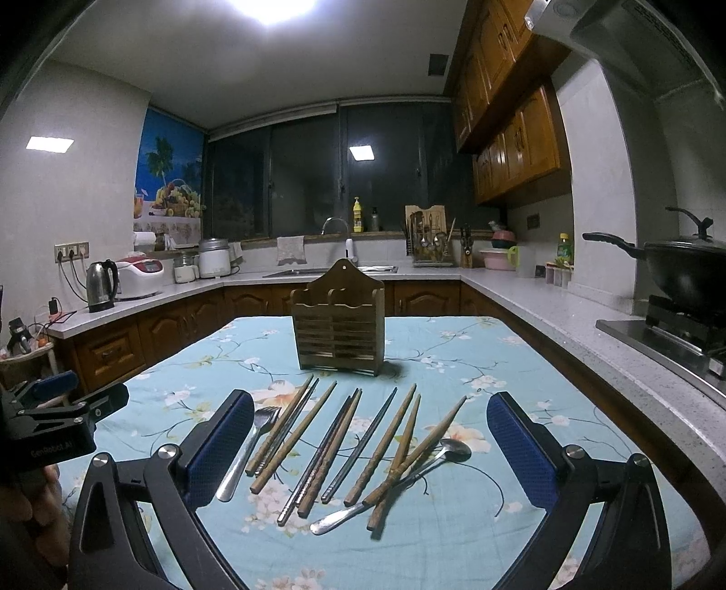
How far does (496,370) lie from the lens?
1.416ft

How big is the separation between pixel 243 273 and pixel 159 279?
0.919m

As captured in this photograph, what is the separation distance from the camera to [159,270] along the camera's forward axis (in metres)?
1.168

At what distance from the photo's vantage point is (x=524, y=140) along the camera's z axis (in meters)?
0.940

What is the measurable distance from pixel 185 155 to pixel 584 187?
2.818 metres

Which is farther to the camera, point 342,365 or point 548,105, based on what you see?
point 548,105

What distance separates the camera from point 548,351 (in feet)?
1.614

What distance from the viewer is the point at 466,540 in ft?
0.488

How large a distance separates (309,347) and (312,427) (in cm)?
18.0

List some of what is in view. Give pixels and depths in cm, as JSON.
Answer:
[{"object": "chopsticks", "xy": [321, 449], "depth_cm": 27.3}, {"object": "holder", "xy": [338, 325], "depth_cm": 44.9}, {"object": "tablecloth", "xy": [454, 536], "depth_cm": 15.5}]

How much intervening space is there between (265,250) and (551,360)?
2121 mm

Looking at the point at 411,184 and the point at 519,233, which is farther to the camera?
the point at 411,184

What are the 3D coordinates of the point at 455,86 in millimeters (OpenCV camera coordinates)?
(655, -1692, 1524)

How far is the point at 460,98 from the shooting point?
4.869 feet

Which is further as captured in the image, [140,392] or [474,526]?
[140,392]

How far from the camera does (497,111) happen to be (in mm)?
1051

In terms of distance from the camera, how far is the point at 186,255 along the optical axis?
1.709 meters

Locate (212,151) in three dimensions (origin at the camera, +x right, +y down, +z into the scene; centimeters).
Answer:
(-154.5, -158.0, 210.7)
